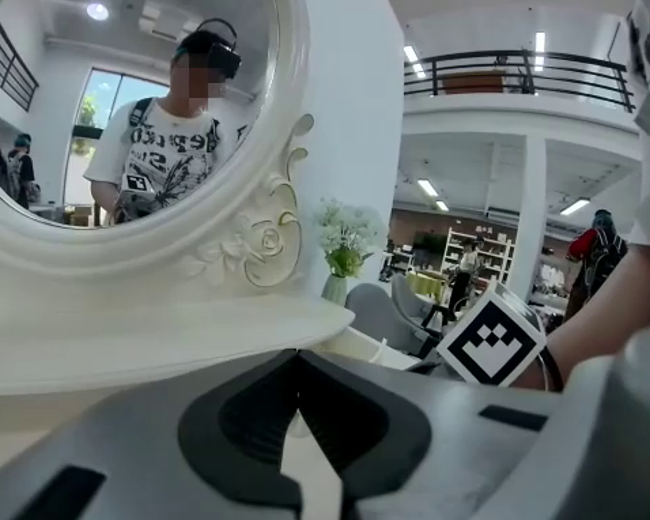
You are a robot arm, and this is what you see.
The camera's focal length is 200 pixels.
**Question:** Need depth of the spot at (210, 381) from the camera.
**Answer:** ~6.7 cm

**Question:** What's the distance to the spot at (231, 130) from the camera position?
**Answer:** ~24.4 cm

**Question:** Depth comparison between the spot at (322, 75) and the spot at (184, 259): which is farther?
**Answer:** The spot at (322, 75)

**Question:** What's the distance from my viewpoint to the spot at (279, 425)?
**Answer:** ~8.6 cm

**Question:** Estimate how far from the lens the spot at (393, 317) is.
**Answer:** ~84.1 cm

